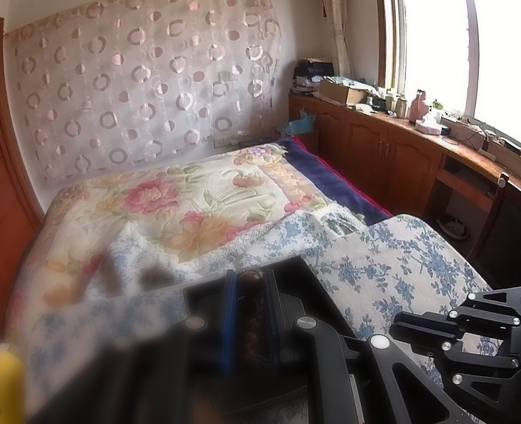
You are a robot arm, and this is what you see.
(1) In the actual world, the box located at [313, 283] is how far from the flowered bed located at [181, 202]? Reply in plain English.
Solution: Roughly 0.84 meters in a straight line.
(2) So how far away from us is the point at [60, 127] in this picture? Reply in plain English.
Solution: Looks like 1.31 meters.
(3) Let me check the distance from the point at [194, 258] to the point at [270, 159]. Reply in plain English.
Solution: Roughly 0.80 meters.
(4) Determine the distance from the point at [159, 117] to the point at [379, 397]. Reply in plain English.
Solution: Estimated: 2.03 meters.
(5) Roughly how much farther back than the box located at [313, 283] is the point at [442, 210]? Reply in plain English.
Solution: 1.01 meters farther.
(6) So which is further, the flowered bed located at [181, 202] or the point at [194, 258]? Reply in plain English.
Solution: It would be the flowered bed located at [181, 202].
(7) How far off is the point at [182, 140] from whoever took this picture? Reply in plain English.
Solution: The camera is 1.89 meters from the point at [182, 140].
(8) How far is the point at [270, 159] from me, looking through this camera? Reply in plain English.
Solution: 1.30 meters, roughly.
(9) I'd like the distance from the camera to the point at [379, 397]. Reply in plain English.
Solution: Roughly 0.04 meters.
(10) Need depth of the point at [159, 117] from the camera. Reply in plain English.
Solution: Roughly 1.70 meters from the viewpoint.
